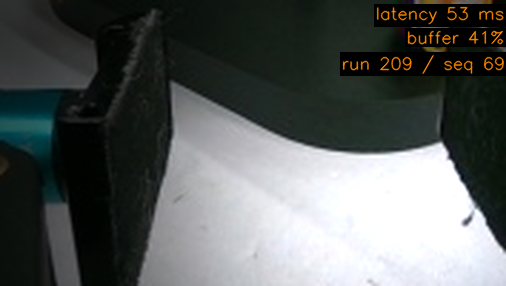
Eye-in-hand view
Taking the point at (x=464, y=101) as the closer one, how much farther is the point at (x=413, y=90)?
19.3 cm
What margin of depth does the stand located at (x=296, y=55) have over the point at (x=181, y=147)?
4.3 cm
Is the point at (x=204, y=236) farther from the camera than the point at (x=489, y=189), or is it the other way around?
the point at (x=204, y=236)
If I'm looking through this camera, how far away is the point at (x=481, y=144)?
9.8 cm
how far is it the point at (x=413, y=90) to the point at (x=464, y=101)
19.8 cm
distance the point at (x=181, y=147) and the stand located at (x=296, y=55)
8.4 cm
